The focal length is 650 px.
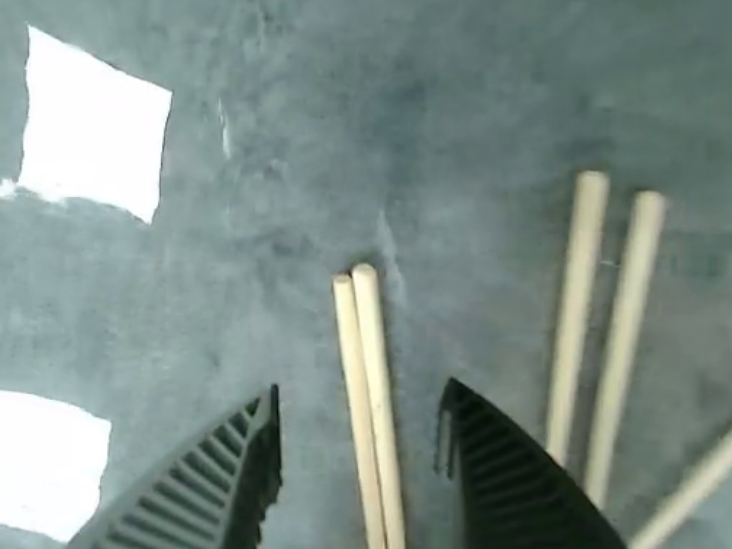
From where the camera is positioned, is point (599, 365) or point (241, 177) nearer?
point (241, 177)

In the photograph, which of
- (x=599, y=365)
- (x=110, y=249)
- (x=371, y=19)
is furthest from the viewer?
(x=599, y=365)

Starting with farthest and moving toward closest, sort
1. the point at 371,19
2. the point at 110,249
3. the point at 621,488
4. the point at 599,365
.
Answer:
1. the point at 621,488
2. the point at 599,365
3. the point at 110,249
4. the point at 371,19

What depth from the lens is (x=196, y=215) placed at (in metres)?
0.152

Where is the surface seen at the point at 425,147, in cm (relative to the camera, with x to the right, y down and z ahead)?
(1.3, -2.8, 14.8)

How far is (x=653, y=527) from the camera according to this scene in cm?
21.6

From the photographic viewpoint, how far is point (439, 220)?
0.157 m

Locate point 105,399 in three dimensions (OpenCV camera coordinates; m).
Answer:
(-0.073, 0.035, 0.178)

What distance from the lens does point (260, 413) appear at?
0.375ft

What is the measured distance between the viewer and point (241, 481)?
97 millimetres

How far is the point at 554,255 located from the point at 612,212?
1.6 cm

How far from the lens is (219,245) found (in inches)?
6.16

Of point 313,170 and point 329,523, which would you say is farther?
point 329,523

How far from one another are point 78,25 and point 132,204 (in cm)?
3.9

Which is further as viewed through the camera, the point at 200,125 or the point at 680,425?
the point at 680,425

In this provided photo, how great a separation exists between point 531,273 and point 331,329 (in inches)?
2.06

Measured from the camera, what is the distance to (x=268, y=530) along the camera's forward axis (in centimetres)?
20.8

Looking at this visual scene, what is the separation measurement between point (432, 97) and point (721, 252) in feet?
0.270

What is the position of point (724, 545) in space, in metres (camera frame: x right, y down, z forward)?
(0.120, 0.091, 0.223)

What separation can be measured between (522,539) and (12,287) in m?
0.134

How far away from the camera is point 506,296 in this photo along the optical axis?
0.551ft

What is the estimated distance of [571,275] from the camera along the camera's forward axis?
0.165m

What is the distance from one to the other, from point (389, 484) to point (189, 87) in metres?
0.127
